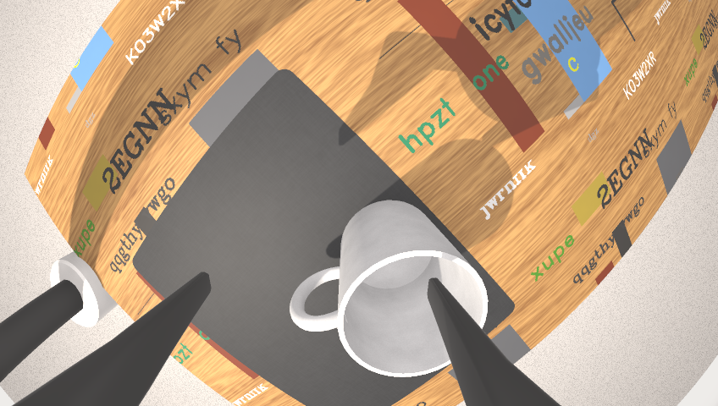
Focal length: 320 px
Guess how far the mug at (394, 292) is from the lens.

0.268 m

Guess how far the spot at pixel (157, 230) is from the lens.

0.259 m

Guess how far the spot at pixel (210, 41) is from the lens.

0.225 m

Guess how far the spot at pixel (297, 391) is from the lens.

0.305 m

Guess how far the spot at pixel (335, 334) is from the lens.

0.289 m

Guess how far the spot at pixel (396, 79) is from the lens.

0.240 m

